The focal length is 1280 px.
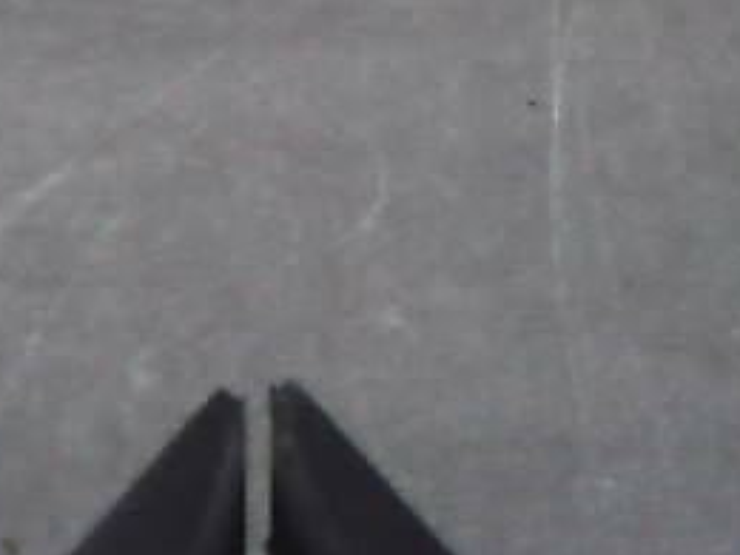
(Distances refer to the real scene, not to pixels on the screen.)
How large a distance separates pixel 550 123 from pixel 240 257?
109 millimetres

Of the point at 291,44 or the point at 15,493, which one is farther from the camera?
the point at 291,44

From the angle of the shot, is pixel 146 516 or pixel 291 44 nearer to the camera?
pixel 146 516

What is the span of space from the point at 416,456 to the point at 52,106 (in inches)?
6.42

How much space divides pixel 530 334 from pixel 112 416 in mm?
98

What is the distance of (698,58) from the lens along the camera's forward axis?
1.345ft

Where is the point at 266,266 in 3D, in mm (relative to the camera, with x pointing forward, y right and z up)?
(320, -26, 3)

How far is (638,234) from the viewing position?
33.8 cm

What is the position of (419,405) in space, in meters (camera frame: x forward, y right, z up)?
(0.287, 0.011, -0.027)

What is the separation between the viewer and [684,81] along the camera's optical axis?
0.399 meters

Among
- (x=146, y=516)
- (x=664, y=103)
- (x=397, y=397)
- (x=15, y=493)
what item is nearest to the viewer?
(x=146, y=516)

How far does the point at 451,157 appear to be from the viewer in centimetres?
36.0

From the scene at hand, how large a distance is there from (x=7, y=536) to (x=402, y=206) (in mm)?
138

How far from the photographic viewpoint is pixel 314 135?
1.197 ft

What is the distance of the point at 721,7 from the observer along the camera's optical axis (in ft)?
1.439

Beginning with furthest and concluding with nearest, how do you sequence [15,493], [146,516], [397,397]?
[397,397], [15,493], [146,516]

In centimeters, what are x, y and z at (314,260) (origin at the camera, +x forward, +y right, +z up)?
(32.2, -1.4, 0.4)

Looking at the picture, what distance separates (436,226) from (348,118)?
5.4 cm

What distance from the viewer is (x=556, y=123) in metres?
0.377

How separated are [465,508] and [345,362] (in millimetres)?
46

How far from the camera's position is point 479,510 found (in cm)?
26.6

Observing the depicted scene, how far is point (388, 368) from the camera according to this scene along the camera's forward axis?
295mm
